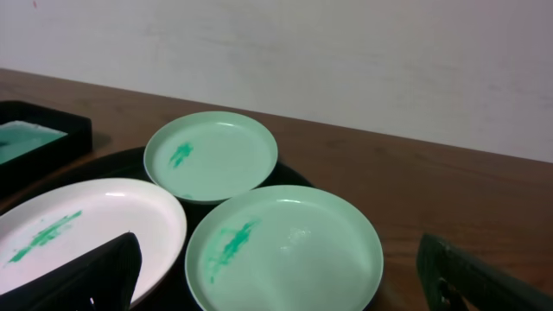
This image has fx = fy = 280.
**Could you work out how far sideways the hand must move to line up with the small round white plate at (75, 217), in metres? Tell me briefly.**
0.218 metres left, more or less.

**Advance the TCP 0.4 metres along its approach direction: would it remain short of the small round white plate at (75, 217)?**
No.

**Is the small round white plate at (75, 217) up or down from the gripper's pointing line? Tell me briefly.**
The gripper should go down.

